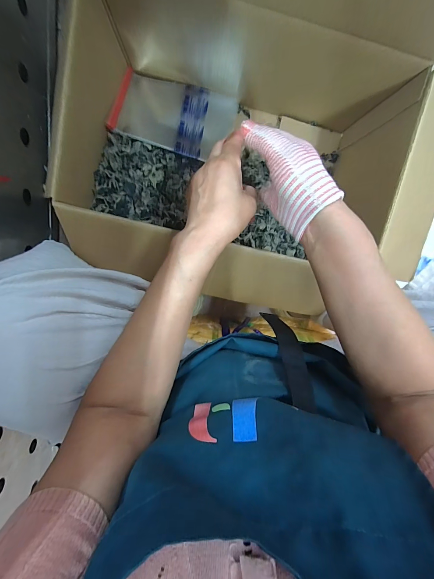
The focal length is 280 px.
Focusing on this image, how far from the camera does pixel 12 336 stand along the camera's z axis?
229 millimetres

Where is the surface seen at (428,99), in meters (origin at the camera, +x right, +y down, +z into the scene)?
(0.292, -0.262, 0.395)

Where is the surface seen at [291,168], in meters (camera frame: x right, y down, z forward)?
(0.068, -0.110, 0.259)

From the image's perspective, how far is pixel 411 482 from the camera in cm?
18.5

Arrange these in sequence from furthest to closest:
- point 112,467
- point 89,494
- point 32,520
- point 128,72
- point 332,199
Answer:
point 128,72 > point 332,199 > point 112,467 > point 89,494 > point 32,520

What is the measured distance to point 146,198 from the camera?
0.52 meters

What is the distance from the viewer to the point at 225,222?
0.30 m

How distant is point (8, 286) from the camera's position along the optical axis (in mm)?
256

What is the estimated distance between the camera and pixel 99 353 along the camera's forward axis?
0.963 feet

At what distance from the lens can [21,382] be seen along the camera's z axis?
237mm

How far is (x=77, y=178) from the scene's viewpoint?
44.0 centimetres

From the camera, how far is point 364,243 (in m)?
0.27

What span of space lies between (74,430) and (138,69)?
2.085 feet

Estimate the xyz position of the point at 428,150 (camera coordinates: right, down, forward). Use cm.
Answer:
(31.6, -20.8, 42.8)

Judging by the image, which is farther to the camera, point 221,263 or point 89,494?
point 221,263

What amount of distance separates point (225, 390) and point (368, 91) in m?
0.55

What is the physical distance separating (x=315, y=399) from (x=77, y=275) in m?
0.31

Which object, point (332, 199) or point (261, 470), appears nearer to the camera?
point (261, 470)

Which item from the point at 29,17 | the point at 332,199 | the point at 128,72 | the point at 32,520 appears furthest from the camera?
the point at 128,72

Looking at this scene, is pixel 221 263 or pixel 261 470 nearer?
pixel 261 470

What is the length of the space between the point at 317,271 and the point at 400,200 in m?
0.23

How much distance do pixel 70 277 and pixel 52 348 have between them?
9.8 cm

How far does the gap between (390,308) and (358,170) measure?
1.524 ft
